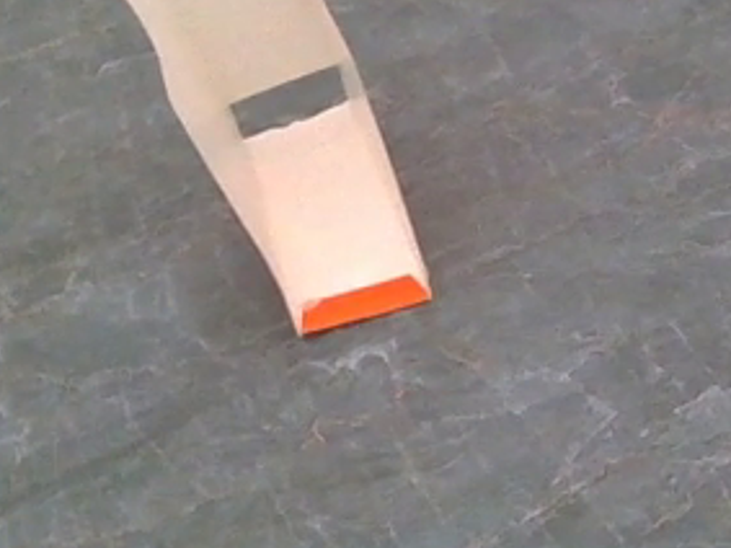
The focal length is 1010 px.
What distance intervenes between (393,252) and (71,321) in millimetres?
132

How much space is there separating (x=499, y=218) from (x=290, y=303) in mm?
99

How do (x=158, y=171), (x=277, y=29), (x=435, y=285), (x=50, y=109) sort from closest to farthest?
(x=435, y=285), (x=277, y=29), (x=158, y=171), (x=50, y=109)

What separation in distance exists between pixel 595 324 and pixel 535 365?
30 mm

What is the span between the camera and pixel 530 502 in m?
0.336

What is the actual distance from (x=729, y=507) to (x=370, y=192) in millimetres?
203

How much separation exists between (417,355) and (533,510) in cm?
7.8

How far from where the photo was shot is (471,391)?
0.370 m

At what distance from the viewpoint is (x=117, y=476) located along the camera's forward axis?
0.373 m

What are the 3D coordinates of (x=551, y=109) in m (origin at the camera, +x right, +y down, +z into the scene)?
(0.088, -0.077, 0.468)

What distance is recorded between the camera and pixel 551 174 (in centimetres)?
43.9

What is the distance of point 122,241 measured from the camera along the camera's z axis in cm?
45.3

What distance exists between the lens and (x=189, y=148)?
48.9 centimetres

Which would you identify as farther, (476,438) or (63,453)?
(63,453)

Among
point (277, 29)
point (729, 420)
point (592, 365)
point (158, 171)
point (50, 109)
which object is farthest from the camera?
point (50, 109)

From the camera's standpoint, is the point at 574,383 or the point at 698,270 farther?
the point at 698,270

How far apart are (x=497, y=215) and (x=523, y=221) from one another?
0.46 inches

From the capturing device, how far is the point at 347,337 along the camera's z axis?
396 mm

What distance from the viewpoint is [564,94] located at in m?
0.474

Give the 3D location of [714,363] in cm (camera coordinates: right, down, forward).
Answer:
(12.8, 3.3, 35.9)

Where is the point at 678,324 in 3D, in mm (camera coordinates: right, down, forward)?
(119, 19, 374)

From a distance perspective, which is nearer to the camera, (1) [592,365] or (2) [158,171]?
(1) [592,365]

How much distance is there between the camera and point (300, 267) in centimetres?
41.5
